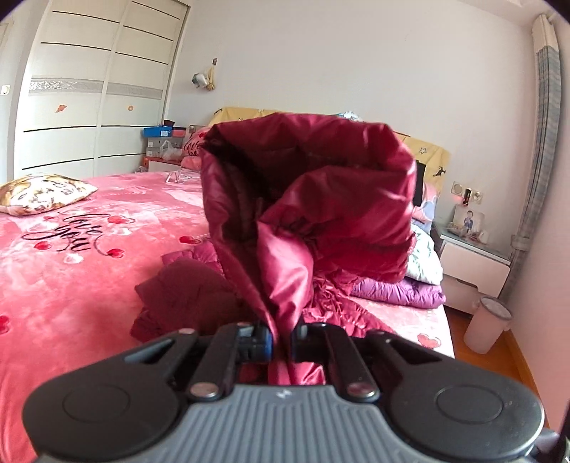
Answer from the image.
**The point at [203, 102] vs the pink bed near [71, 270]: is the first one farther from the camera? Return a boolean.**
True

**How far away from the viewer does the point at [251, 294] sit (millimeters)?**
About 111mm.

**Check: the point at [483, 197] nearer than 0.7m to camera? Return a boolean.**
False

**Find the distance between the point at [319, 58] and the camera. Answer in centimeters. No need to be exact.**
About 165cm.

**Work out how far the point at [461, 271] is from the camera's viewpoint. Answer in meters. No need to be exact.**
About 1.29m.

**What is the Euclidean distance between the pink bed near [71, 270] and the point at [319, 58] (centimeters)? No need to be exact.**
About 207cm.

